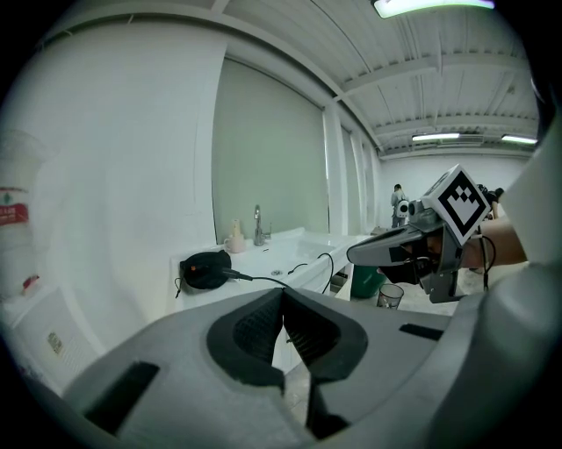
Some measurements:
Looking at this photo, what's the depth of the spot at pixel (x=279, y=174) (cm)?
117.7 centimetres
Verify: the spot at pixel (x=173, y=243) has smaller depth from the camera than the spot at pixel (x=345, y=256). Answer yes or no.
Yes
The spot at pixel (x=279, y=174) to the spot at pixel (x=173, y=243), how far (cm)?
98.6 centimetres
depth from camera for the spot at pixel (x=270, y=146)
I need it in cm.
109.6 centimetres
